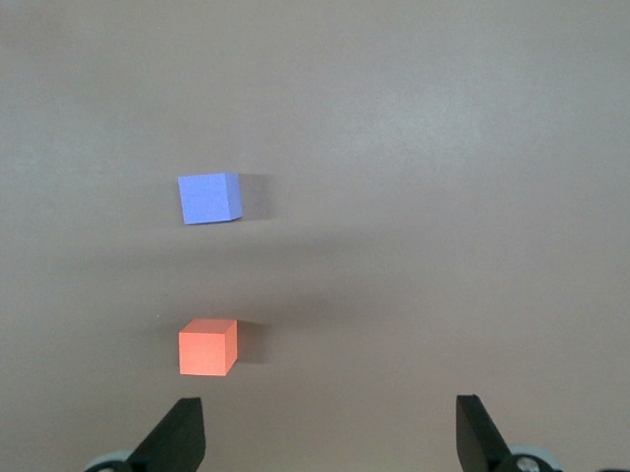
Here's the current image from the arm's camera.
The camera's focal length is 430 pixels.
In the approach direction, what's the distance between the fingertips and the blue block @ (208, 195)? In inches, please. Approx. 15.1 inches.
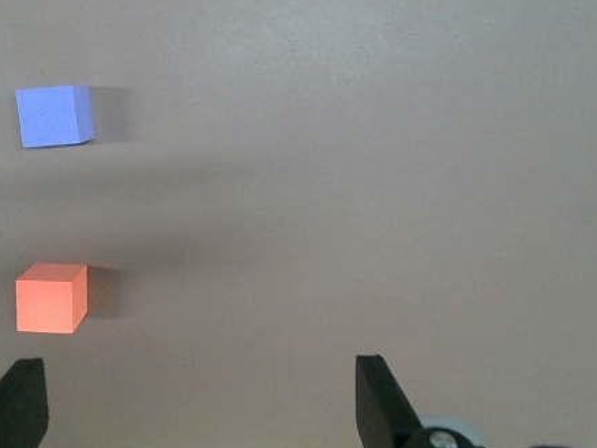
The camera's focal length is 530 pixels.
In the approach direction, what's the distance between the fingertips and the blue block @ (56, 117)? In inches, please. Approx. 15.2 inches.
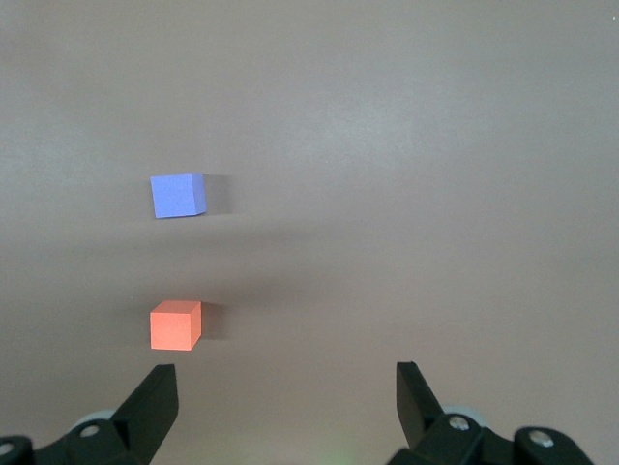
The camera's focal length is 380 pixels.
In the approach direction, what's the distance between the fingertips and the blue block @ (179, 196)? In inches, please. Approx. 15.1 inches.
